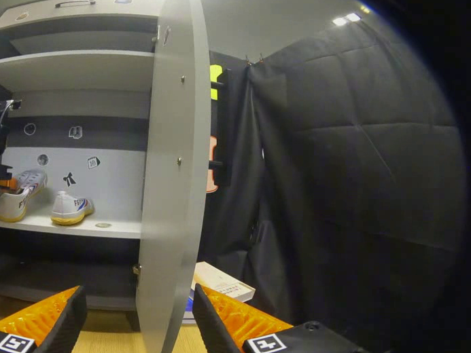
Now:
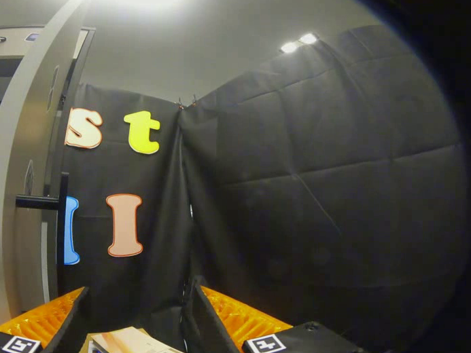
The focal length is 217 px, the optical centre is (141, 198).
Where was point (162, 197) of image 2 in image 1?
[236, 141]
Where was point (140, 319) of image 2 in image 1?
[209, 258]
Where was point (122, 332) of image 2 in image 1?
[198, 266]
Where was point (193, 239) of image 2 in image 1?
[264, 184]
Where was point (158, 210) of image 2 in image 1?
[233, 152]
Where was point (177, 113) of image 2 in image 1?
[245, 69]
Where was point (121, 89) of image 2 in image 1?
hidden
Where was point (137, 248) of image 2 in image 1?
[213, 187]
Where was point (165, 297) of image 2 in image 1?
[233, 239]
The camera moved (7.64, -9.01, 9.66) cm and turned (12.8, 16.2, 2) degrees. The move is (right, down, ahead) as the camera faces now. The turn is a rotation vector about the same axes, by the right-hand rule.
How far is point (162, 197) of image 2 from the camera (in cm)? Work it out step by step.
Match in image 1: (236, 141)
Lens distortion: too large to triangulate
Depth by eye ≈ 108.8 cm
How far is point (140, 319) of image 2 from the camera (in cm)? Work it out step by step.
Match in image 1: (209, 258)
Lens distortion: too large to triangulate
Depth by eye ≈ 96.2 cm
